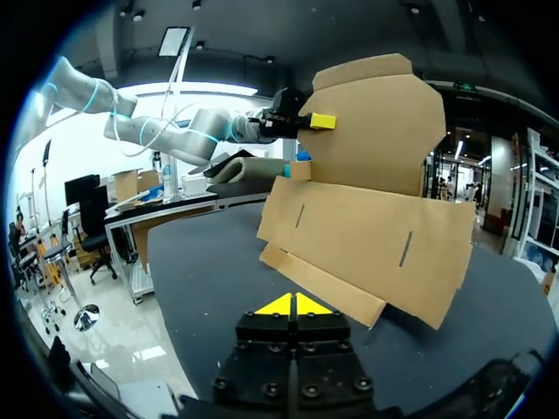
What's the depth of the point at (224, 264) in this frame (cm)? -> 33.1 cm.
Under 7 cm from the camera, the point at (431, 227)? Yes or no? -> No.
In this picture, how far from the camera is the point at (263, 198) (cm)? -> 237.2 cm.
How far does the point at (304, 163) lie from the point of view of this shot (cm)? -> 31.8 cm.
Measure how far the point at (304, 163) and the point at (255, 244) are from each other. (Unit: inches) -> 8.6 in.
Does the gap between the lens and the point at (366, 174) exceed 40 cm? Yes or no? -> No.
